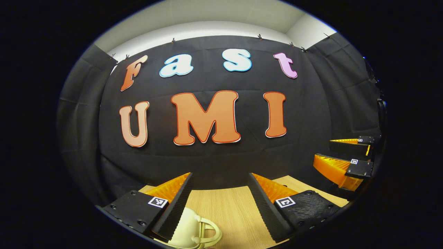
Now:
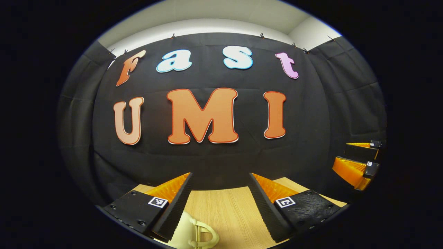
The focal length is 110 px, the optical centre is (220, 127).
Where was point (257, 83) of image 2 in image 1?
[257, 84]
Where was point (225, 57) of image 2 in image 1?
[224, 60]
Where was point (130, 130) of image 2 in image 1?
[137, 133]
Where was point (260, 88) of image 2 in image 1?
[260, 89]
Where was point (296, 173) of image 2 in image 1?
[299, 172]
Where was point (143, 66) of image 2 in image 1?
[146, 71]
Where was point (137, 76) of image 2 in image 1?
[141, 81]
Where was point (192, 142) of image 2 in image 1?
[197, 143]
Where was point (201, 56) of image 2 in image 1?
[202, 60]
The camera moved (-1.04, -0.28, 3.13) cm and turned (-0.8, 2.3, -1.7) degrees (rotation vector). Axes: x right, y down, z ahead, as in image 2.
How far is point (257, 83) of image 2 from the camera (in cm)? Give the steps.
Match in image 1: (257, 84)
Lens distortion: too large to triangulate
Depth by eye: about 61.8 cm
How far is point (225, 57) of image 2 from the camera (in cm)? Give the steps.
Match in image 1: (224, 60)
Lens distortion: too large to triangulate
Depth by eye: about 59.4 cm
